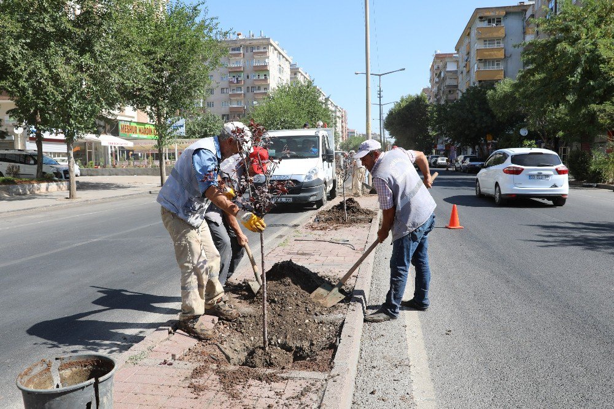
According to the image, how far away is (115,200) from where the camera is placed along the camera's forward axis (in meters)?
21.0

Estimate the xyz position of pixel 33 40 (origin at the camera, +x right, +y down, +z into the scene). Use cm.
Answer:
(-992, -593, 1862)

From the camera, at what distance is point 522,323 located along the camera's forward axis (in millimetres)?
4672

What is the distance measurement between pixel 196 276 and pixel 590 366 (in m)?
3.01

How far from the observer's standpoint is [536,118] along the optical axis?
1264 inches

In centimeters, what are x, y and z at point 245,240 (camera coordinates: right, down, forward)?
(-58, 34, 487)

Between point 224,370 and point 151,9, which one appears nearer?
point 224,370

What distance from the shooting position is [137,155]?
60.3 meters

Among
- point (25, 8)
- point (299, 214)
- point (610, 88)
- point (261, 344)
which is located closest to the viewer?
point (261, 344)

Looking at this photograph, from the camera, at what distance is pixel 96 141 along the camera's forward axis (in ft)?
150

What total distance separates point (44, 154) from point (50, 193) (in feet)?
47.5

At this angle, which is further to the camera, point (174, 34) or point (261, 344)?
point (174, 34)

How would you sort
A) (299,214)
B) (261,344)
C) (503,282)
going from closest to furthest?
(261,344) < (503,282) < (299,214)

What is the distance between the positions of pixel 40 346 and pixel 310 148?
1133cm

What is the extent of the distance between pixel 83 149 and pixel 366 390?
169ft

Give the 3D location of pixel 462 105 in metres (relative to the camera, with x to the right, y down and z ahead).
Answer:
(16.46, -10.42, 54.34)

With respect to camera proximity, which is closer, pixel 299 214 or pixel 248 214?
pixel 248 214

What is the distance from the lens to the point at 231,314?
448 cm

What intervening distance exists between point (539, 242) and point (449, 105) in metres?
50.5

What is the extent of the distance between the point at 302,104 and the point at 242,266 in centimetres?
5191

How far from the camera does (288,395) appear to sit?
3.09 meters

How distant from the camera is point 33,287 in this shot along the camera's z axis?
6.19 m

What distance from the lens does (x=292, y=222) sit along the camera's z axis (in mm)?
12000
